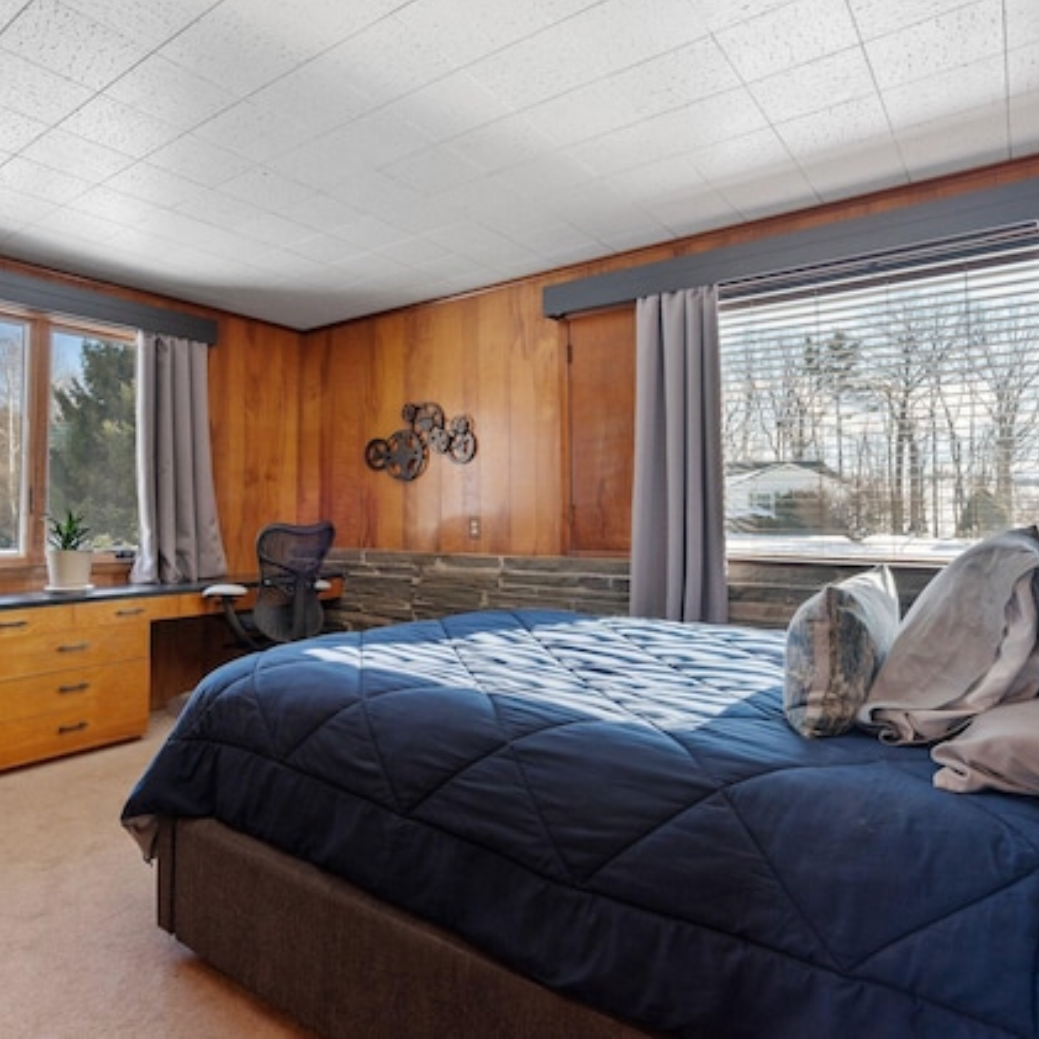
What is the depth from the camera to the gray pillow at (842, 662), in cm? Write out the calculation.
Opposite edges: (884, 566), (804, 737)
True size across the line of sight ≈ 35.2 cm
Apparent size = √((884 − 804)² + (737 − 566)²) = 189 px
Focal length ≈ 760 px
Depth = focal length × true size ÷ apparent size = 760 × 35.2 ÷ 189 = 141.5 cm
